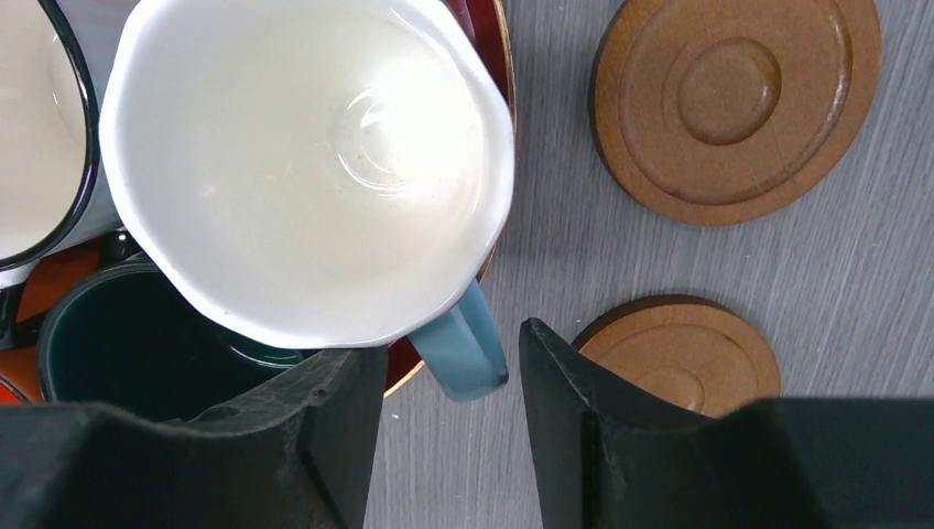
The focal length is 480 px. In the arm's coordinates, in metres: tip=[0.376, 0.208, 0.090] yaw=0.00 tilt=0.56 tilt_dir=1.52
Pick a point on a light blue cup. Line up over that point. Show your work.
Light blue cup: at (308, 165)
Going straight down, the gripper lands at: (451, 328)
Gap right in the picture: about -0.027 m
Gap up in the picture: about 0.055 m
Picture right, in the arm's axes = (cos(yaw), sin(yaw)) = (cos(0.00), sin(0.00)) = (1.000, 0.000)
Picture up, in the arm's axes = (-sin(yaw), cos(yaw)) = (0.000, 1.000)
Move = gap right * picture right + gap up * picture up = -0.027 * (1.000, 0.000) + 0.055 * (0.000, 1.000) = (-0.027, 0.055) m
New position = tip + move = (0.376, 0.208) + (-0.027, 0.055) = (0.349, 0.263) m
Length of the move = sqrt((-0.027)^2 + 0.055^2) = 0.061 m
Already lined up (within 0.02 m)? 0.061 >= 0.02, so no
